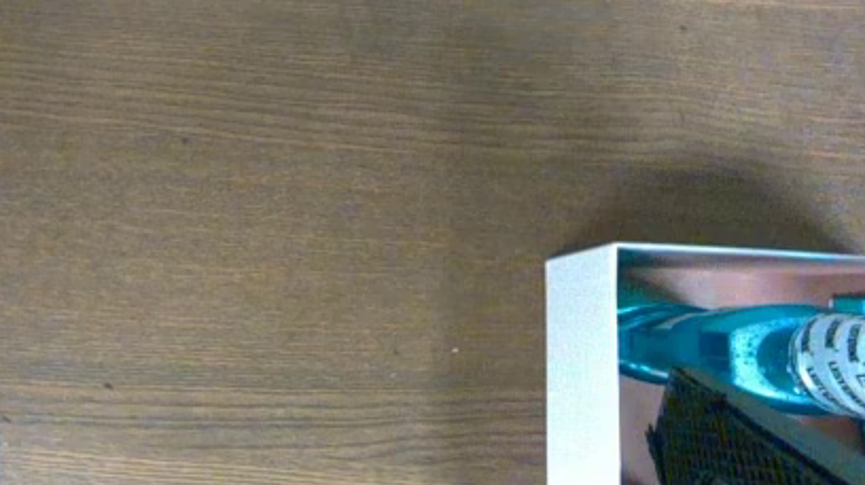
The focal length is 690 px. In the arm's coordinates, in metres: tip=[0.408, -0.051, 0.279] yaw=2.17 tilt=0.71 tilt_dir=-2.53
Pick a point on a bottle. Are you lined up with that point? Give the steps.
Bottle: pixel (825, 363)
Where the gripper would land if lowered vertically: (330, 359)
Gap right in the image ≈ 0.163 m
Gap up in the image ≈ 0.003 m
Image right, in the arm's axes = (cos(yaw), sin(yaw)) = (cos(2.17), sin(2.17)) = (-0.564, 0.826)
Image up, in the arm's axes = (-sin(yaw), cos(yaw)) = (-0.826, -0.564)
Move = gap right * image right + gap up * image up = 0.163 * (-0.564, 0.826) + 0.003 * (-0.826, -0.564) = (-0.094, 0.133) m
Goal = tip + move = (0.408, -0.051) + (-0.094, 0.133) = (0.314, 0.082) m
Distance to move = sqrt((-0.094)^2 + 0.133^2) = 0.163 m
Lined up (within 0.02 m)? 0.163 >= 0.02, so no
